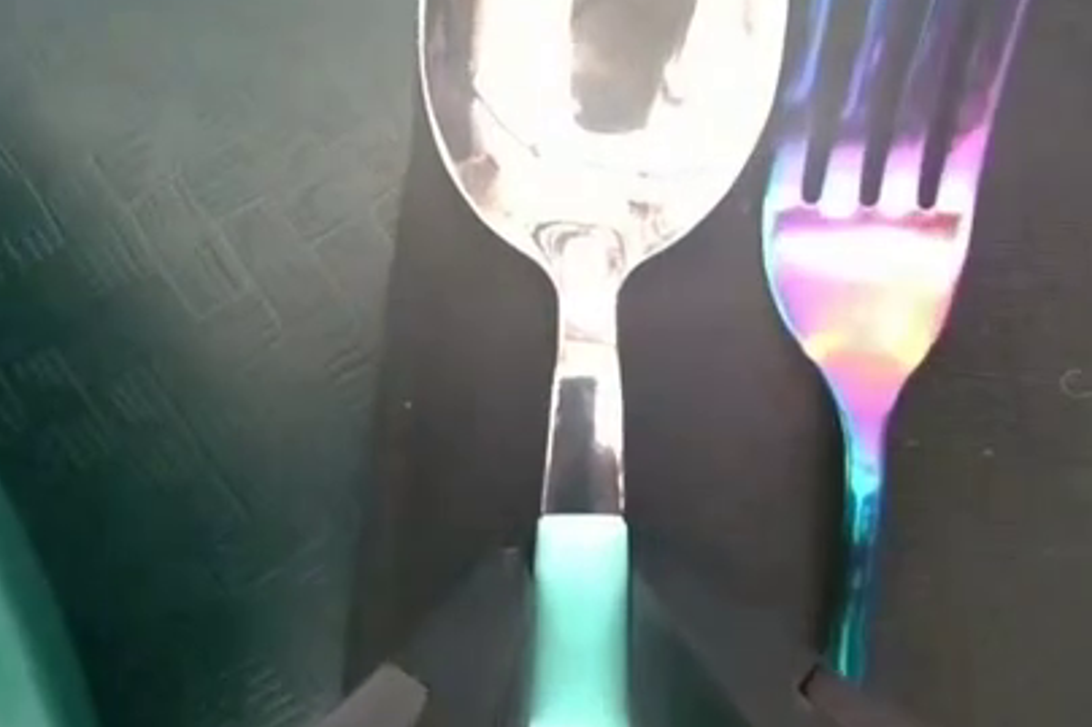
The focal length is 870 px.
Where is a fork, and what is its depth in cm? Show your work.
Position in the image: (890, 93)
Edges: (769, 275), (945, 318)
Size in pixels = √((945 − 769)² + (318 − 275)²) = 181 px
Physical size ≈ 2.1 cm
Distance = focal length × physical size / size in pixels = 870 × 2.1 / 181 = 10.1 cm
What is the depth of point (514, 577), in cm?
8.9
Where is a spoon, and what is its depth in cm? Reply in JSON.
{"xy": [596, 55], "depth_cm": 8.9}
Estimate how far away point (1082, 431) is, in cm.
9.9
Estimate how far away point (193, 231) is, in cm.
9.9
